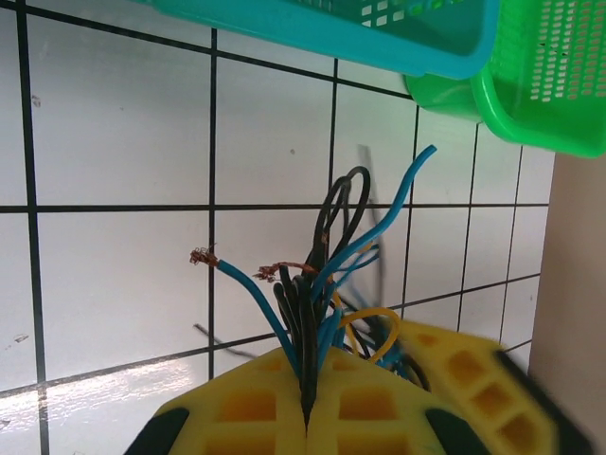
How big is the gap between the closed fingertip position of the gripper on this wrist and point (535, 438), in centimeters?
7.9

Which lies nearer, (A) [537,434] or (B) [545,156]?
(A) [537,434]

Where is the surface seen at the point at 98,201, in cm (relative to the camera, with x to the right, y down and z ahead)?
(-11.7, -1.6, 21.4)

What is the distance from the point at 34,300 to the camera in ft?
0.665

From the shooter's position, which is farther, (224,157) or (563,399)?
(563,399)

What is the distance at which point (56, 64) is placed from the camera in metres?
0.195

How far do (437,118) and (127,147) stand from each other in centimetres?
28.8

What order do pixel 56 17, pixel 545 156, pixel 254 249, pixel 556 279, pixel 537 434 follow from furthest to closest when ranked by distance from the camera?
pixel 556 279 → pixel 545 156 → pixel 254 249 → pixel 56 17 → pixel 537 434

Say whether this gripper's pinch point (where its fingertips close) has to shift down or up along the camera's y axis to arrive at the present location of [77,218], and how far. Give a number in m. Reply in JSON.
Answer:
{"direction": "up", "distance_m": 0.040}

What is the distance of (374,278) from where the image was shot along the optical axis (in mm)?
347

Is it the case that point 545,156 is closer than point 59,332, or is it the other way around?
point 59,332

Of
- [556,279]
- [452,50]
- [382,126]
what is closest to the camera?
[452,50]

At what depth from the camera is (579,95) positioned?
396mm

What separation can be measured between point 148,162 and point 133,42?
0.068 m

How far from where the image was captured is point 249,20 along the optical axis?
14.2 centimetres

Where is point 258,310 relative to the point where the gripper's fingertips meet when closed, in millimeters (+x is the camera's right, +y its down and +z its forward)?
(-34, 27, 188)

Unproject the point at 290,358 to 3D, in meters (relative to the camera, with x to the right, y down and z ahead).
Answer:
(-0.002, 0.028, 0.080)

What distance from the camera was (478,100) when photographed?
0.250 m

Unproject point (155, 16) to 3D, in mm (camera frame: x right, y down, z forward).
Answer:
(-85, -125, 218)

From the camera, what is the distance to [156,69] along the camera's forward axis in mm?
222

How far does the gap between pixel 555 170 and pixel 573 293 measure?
18.6cm

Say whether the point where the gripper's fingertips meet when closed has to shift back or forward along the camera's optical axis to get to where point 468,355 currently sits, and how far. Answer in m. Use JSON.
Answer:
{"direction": "forward", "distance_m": 0.035}

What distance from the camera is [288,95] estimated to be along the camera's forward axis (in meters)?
0.273

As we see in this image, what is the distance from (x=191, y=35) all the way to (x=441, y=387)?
0.764ft

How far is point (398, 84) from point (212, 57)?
172 mm

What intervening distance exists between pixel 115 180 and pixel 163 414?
18.6cm

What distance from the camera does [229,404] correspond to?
0.070 meters
